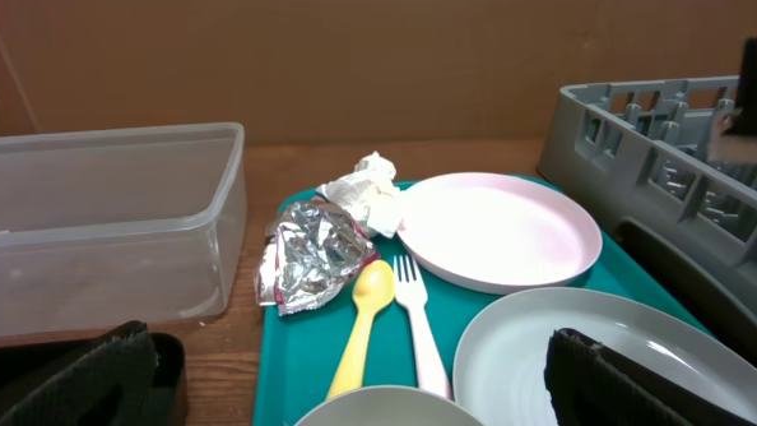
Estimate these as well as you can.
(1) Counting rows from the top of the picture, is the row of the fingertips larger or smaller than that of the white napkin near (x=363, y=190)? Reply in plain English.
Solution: The row number is larger for the fingertips.
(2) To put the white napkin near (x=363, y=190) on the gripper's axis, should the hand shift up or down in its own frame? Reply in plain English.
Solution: It's down in the gripper's frame.
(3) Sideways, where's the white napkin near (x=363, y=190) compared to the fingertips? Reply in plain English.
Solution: 0.010 m to the right, approximately.
